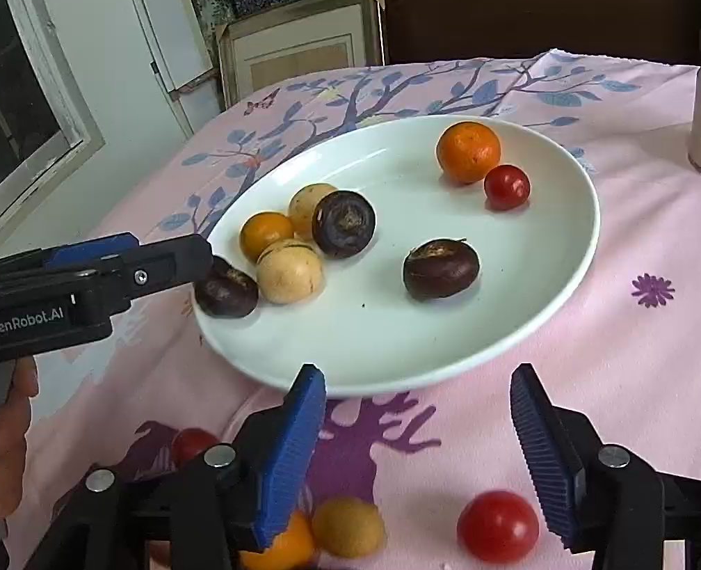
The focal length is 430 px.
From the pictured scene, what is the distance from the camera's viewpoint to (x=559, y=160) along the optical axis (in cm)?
24.5

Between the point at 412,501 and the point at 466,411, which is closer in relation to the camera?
the point at 412,501

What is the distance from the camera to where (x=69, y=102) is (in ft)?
3.46

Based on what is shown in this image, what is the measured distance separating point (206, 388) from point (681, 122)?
435 mm

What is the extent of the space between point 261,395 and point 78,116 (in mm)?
1333

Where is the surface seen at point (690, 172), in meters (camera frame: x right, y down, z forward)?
(0.252, -0.084, 0.239)

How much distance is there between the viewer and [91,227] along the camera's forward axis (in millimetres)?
1165

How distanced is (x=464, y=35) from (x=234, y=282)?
3.312 ft

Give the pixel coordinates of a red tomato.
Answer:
(497, 527)

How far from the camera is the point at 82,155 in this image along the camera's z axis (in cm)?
112.0

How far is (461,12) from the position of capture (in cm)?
90.5

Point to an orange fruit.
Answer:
(281, 550)

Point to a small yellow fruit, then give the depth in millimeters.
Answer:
(348, 527), 147 millimeters

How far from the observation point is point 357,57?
1.08 m

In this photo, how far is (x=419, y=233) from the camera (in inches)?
10.80

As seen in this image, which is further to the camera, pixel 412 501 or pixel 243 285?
pixel 243 285

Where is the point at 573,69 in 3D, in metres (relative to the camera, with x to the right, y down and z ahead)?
(0.247, -0.248, 0.396)

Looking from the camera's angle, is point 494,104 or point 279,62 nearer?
point 494,104

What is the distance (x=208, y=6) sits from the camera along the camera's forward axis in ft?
4.13

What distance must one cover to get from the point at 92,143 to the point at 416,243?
131.5 cm
